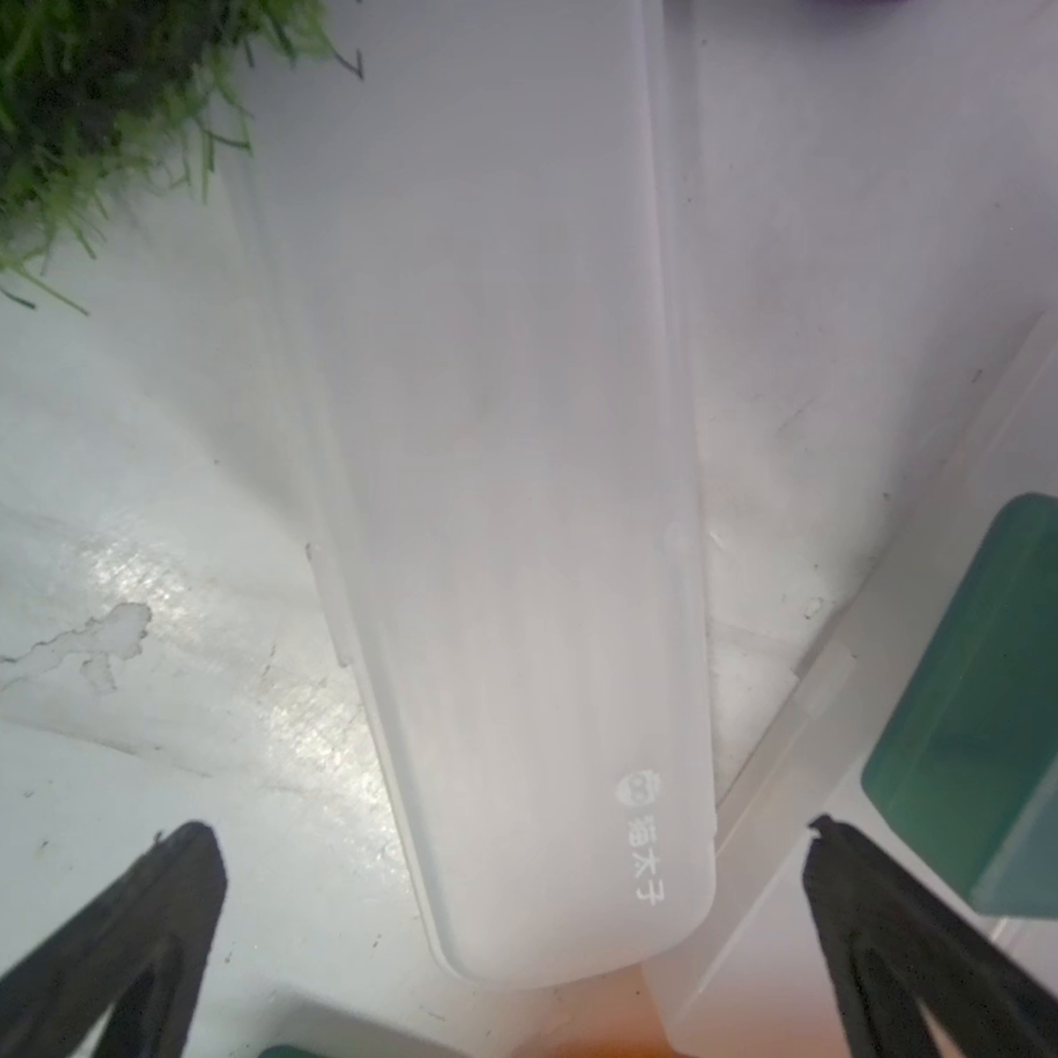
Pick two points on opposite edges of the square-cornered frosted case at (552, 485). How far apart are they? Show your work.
Actual size ≈ 8.4 cm
Opposite edges: (315, 505), (695, 474)
Size in pixels = √((695 − 315)² + (505 − 474)²) = 381 px
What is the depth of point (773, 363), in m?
0.130
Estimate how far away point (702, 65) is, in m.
0.111
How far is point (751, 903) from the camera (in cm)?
14.9
